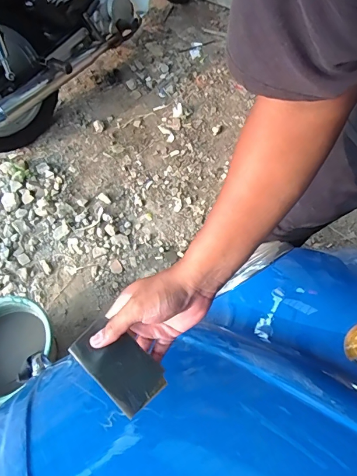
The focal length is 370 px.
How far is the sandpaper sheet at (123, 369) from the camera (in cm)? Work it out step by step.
Edge pixels: (86, 329), (152, 399)
Actual size ≈ 12.3 cm
Size in the image = √((152 − 86)² + (399 − 329)²) = 96 px
Depth = focal length × actual size ÷ size in the image = 370 × 12.3 ÷ 96 = 47.4 cm
